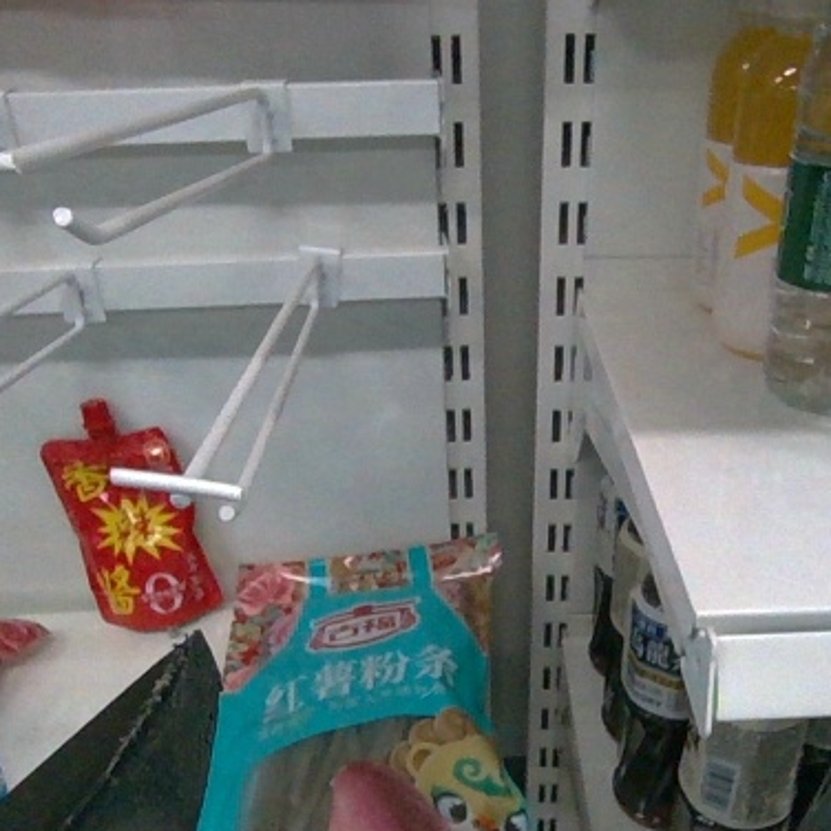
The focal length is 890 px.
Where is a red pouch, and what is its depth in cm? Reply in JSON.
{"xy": [146, 562], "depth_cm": 64.7}
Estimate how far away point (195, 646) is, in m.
0.094
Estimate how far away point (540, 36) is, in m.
0.530
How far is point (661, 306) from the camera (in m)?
0.565
